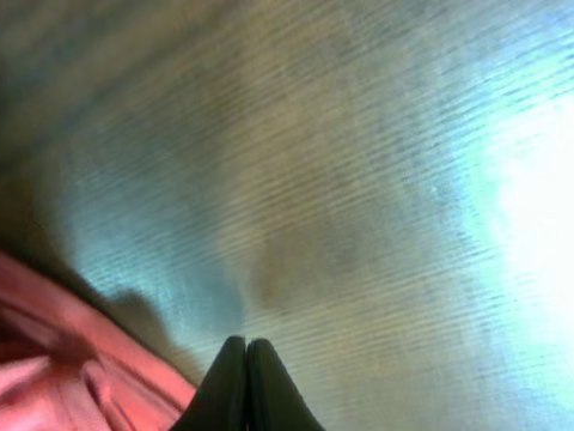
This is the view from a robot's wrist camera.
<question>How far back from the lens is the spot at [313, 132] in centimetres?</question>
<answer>8.0</answer>
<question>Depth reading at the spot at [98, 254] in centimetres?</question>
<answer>9.6</answer>
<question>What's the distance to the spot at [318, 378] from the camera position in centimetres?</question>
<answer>11.8</answer>
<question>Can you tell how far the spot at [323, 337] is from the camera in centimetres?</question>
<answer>10.9</answer>
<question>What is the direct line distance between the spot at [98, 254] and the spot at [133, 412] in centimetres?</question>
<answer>5.7</answer>
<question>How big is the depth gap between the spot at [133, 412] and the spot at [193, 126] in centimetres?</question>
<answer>4.0</answer>
